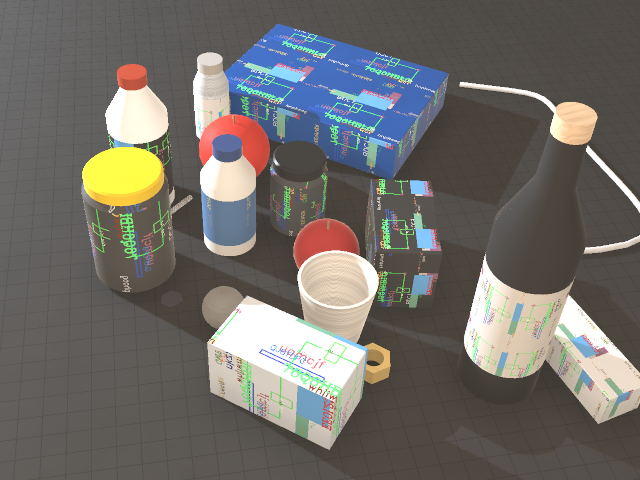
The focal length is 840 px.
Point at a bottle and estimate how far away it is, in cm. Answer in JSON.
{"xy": [228, 198], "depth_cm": 85.9}
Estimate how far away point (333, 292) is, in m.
0.845
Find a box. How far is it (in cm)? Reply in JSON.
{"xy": [336, 98], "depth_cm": 105.4}
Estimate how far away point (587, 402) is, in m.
0.784
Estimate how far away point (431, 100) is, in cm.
107.1
